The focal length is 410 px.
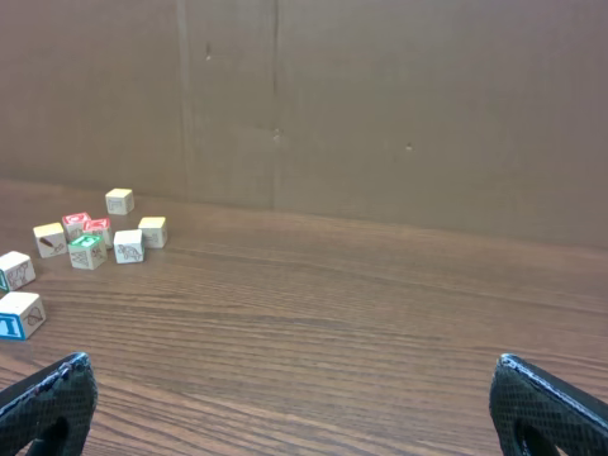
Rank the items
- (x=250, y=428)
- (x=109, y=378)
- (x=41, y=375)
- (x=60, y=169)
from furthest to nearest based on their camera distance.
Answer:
(x=60, y=169), (x=109, y=378), (x=250, y=428), (x=41, y=375)

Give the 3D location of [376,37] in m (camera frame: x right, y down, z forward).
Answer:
(0.093, -0.244, 0.525)

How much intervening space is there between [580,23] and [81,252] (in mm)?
631

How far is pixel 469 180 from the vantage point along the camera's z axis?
22.59 inches

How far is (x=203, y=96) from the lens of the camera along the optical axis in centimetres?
60.2

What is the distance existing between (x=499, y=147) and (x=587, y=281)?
0.638 ft

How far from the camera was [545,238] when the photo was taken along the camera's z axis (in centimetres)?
58.5

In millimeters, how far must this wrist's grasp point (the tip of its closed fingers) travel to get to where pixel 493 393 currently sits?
47

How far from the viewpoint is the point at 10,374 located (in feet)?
1.064

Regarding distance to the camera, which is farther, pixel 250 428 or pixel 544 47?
pixel 544 47

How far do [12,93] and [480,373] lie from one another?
0.807 meters

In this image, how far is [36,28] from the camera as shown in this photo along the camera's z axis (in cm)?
62.0

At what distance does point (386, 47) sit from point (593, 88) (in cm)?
25.1

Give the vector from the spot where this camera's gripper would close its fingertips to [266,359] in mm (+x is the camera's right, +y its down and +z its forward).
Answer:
(-29, 79, 260)

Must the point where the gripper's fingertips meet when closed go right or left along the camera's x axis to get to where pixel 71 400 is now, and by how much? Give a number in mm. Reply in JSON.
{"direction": "left", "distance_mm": 45}

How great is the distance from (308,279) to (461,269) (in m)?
0.191

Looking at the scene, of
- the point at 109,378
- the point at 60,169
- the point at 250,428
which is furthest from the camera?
the point at 60,169

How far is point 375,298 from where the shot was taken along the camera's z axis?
44.6 centimetres

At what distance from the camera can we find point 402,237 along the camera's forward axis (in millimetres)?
582

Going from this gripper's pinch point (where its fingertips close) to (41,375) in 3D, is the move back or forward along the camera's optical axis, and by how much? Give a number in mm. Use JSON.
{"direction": "back", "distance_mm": 18}

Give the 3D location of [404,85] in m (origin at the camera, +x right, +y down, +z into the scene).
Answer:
(0.132, -0.187, 0.541)

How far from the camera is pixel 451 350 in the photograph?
1.237 feet

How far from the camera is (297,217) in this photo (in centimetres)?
63.0

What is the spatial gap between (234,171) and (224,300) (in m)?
0.268

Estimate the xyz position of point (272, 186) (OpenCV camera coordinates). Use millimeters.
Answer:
(-48, -64, 636)

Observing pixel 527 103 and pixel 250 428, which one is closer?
pixel 250 428
